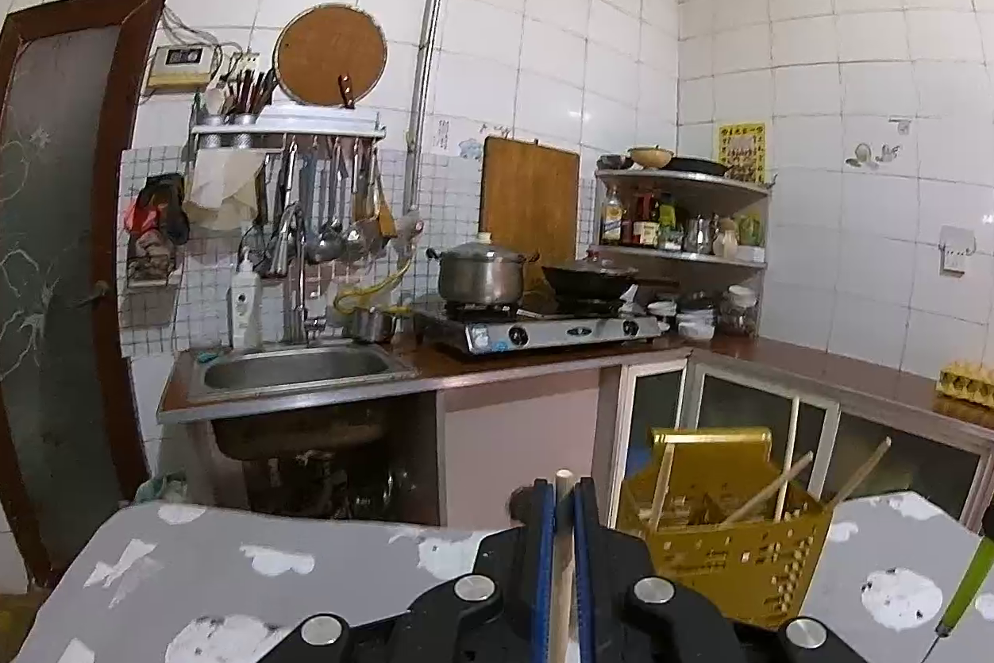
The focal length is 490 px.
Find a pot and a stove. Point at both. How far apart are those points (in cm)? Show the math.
Pot: at (480, 271), depth ≈ 128.6 cm
Stove: at (467, 329), depth ≈ 116.6 cm
Offset across the image ≈ 16.8 cm
Depth offset = 128.6 − 116.6 = 12.0 cm
Distance = √(offset across the image² + depth offset²) = √(16.8² + 12.0²) = 20.6 cm
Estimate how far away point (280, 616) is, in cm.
31.7
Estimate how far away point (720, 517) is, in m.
0.370
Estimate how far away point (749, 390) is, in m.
1.474
